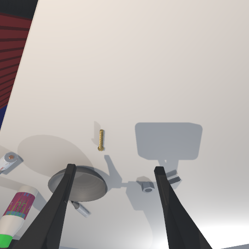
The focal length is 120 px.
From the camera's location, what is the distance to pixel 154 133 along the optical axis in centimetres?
21.0

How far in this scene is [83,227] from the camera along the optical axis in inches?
18.16

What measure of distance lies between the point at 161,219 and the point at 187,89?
0.474m

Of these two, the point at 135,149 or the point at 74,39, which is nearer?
the point at 74,39

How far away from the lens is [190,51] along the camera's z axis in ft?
0.471

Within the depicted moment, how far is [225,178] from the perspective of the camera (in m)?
0.310

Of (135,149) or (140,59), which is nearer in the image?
(140,59)

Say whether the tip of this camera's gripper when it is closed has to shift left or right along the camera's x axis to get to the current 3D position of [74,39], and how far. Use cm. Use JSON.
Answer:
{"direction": "left", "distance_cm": 4.2}

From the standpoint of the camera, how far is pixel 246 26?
0.137 m

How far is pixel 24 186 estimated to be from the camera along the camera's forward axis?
0.883 feet

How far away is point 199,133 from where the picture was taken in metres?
0.219

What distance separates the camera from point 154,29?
12.8cm

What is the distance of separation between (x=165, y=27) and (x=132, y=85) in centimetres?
6.4

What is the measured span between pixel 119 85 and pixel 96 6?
0.253 feet

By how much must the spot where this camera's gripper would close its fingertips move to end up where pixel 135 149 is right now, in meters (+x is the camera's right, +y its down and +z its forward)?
(0.028, 0.003, 0.106)

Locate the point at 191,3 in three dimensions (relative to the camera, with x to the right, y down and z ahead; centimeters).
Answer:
(6.0, -11.1, 12.0)

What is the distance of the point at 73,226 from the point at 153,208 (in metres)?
0.316

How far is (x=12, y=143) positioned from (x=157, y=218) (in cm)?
48.7

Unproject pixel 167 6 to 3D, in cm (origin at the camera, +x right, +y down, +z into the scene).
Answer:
(3.9, -10.9, 11.9)

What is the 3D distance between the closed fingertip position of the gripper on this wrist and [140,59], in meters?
0.121

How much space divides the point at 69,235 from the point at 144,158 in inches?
22.79

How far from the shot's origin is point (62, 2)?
4.17 inches

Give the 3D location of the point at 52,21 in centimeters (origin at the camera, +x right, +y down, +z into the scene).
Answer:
(-7.0, -10.0, 11.2)
